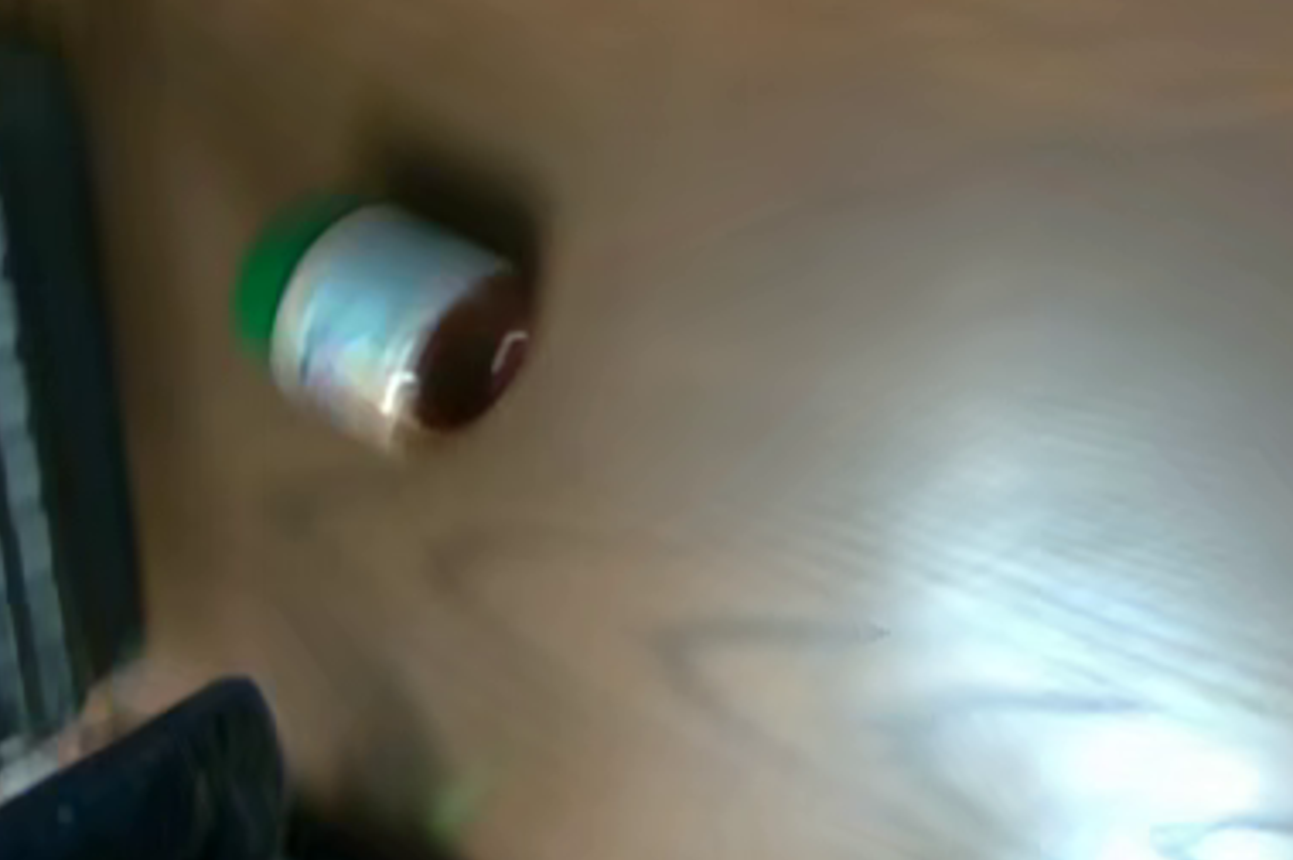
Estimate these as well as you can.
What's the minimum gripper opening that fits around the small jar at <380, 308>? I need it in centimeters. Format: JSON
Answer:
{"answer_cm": 10}
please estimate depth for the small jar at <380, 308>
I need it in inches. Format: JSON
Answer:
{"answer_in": 14}
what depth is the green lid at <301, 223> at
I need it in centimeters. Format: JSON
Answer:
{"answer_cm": 38}
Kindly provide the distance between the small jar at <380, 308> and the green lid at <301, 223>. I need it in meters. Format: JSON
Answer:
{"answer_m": 0.05}
